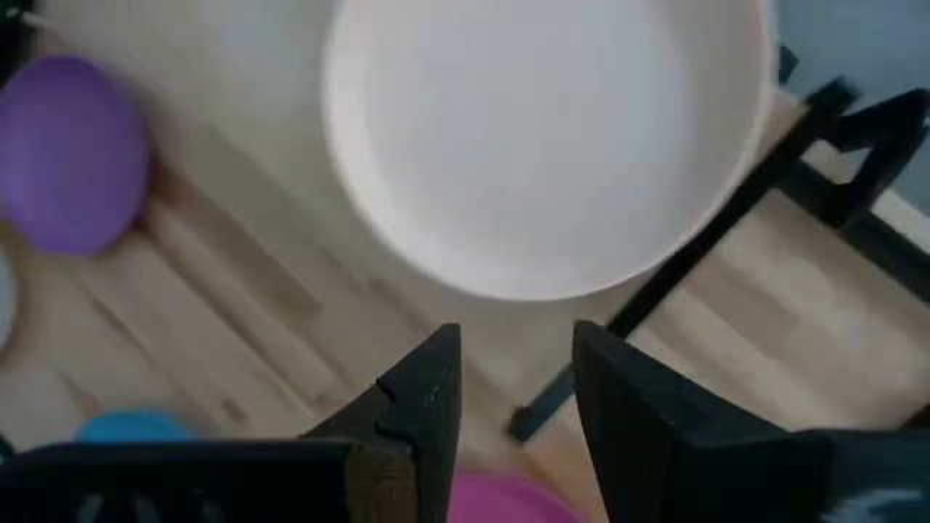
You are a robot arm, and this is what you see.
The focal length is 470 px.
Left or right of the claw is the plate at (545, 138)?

right

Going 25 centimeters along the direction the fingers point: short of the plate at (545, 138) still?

No

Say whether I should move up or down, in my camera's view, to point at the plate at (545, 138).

up

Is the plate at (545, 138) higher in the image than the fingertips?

Yes

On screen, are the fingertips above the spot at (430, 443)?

Yes

